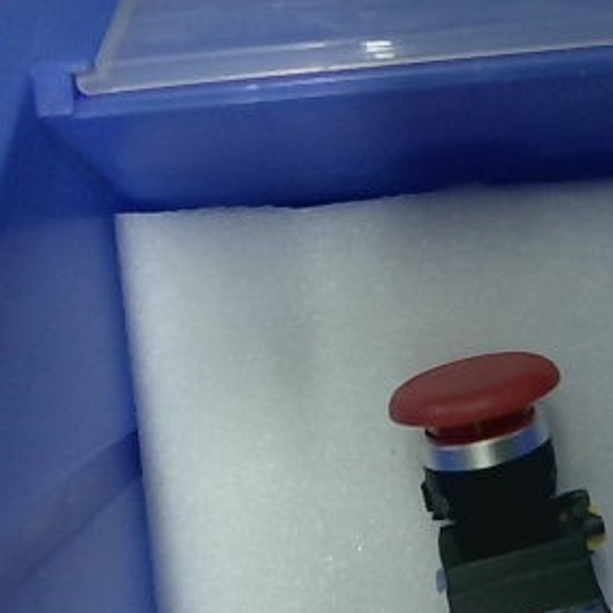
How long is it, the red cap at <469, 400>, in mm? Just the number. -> 36
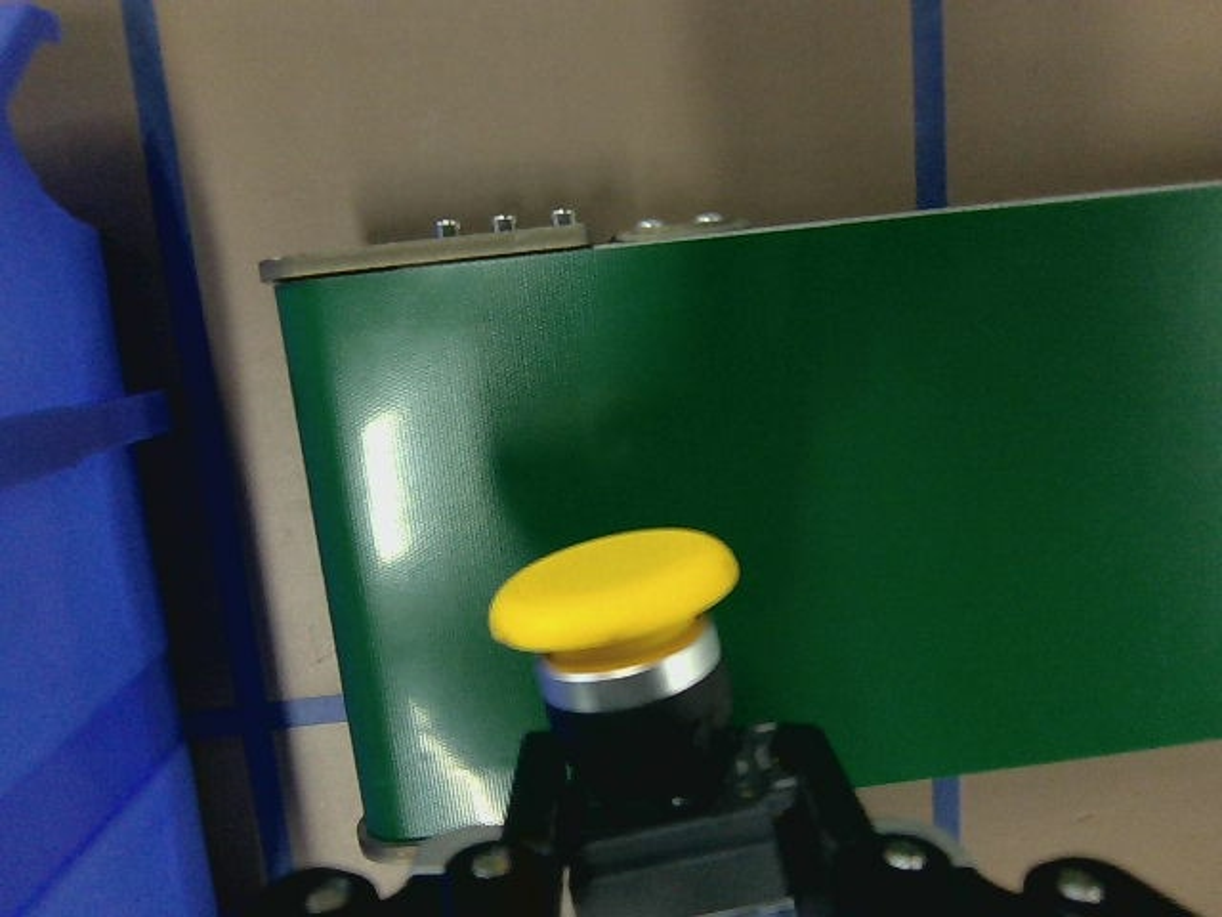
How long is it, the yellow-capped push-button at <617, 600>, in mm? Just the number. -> 43
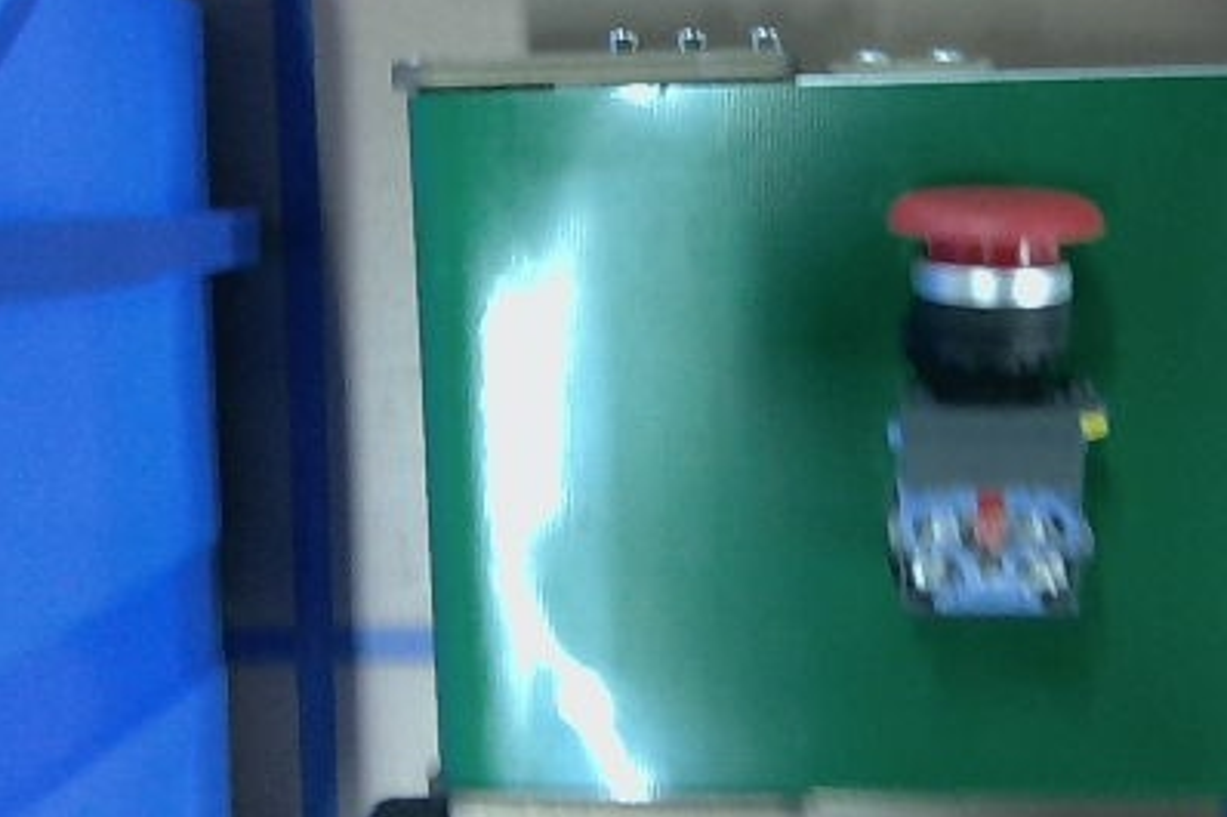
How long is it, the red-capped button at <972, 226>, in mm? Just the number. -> 42
